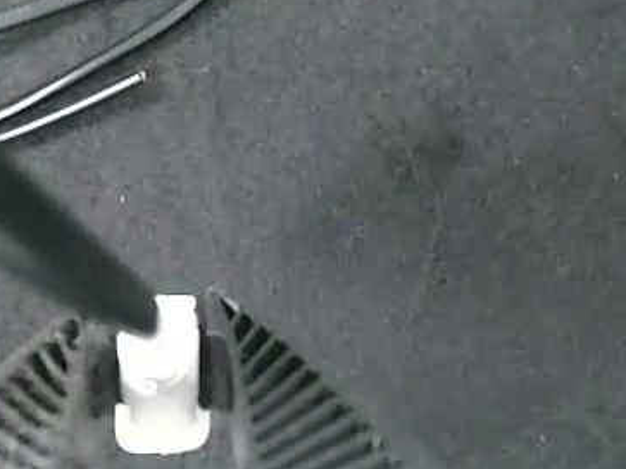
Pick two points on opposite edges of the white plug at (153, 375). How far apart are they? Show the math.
True size ≈ 1.2 cm
Endpoints: (119, 375), (199, 375)
Size in pixels = 199 - 119 = 80 px
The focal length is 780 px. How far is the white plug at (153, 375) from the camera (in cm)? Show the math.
Depth = focal length · true size / size in pixels = 780 · 1.2 / 80 = 11.7 cm
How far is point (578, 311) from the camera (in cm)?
16.9
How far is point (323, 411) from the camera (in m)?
0.100
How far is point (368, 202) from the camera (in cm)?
18.1
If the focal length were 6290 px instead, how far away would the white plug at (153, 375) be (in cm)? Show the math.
Depth = focal length · true size / size in pixels = 6290 · 1.2 / 80 = 94.3 cm
